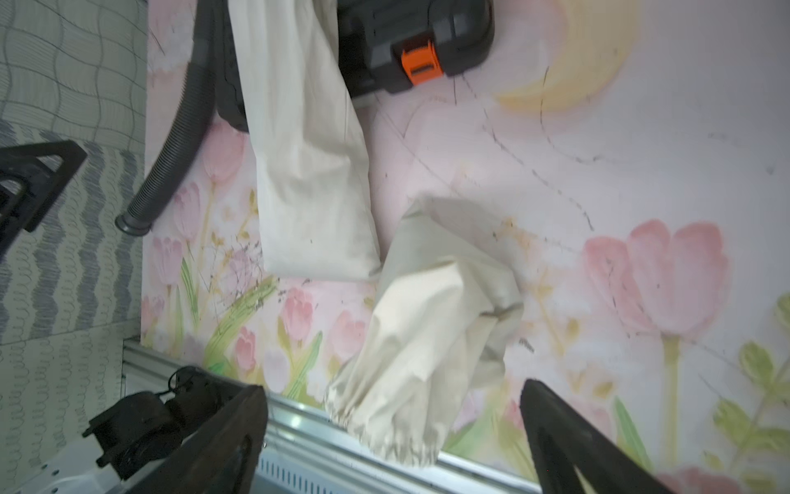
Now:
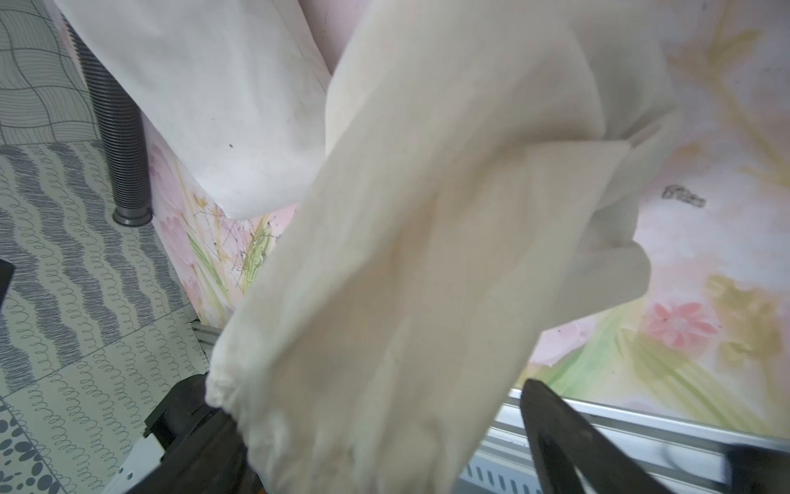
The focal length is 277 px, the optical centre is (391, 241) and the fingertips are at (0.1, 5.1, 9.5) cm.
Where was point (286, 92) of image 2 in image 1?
[353, 227]
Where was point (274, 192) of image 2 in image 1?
[319, 272]
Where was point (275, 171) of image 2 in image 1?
[329, 263]
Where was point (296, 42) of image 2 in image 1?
[365, 203]
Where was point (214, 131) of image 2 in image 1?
[305, 231]
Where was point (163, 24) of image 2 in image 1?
[305, 174]
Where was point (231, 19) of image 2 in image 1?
[340, 185]
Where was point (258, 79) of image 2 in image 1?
[341, 217]
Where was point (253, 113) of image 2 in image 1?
[332, 231]
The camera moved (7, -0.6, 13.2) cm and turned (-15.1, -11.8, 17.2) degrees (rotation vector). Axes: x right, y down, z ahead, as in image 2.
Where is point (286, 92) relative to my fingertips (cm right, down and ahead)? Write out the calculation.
In image 1: (353, 227)
Lens distortion: small
With the camera's turn undone = (353, 227) rotated by (15.1, 11.8, -17.2) degrees = (396, 156)
Disparity in x = 396 - 286 = 110 px
Pixels from centre = 396 - 391 = 5 px
Depth = (focal length * move right - pixels from centre * move ahead) / disparity = (277 * 7 - 5 * 13.2) / 110 = (1939 - 66) / 110 = 1873 / 110 = 17.0 cm
Right of the camera ~ -6.4 cm
Down from the camera ~ -8.5 cm
Offset = (right, down, depth) - fingertips = (-6.4, -8.5, 17.0) - (0.1, 5.1, 9.5) = (-6.5, -13.6, 7.5) cm
Between the fingers? no
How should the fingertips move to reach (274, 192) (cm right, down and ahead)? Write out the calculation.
In image 1: (319, 272)
Lens distortion: small
With the camera's turn undone = (319, 272) rotated by (15.1, 11.8, -17.2) degrees = (378, 211)
Disparity in x = 378 - 274 = 104 px
Pixels from centre = 378 - 391 = -13 px
Depth = (focal length * move right - pixels from centre * move ahead) / disparity = (277 * 7 - (-13) * 13.2) / 104 = (1939 - (-171.6)) / 104 = 2110.6 / 104 = 20.3 cm
Right of the camera ~ -8.6 cm
Down from the camera ~ -3.3 cm
Offset = (right, down, depth) - fingertips = (-8.6, -3.3, 20.3) - (0.1, 5.1, 9.5) = (-8.7, -8.4, 10.8) cm
Between the fingers? no
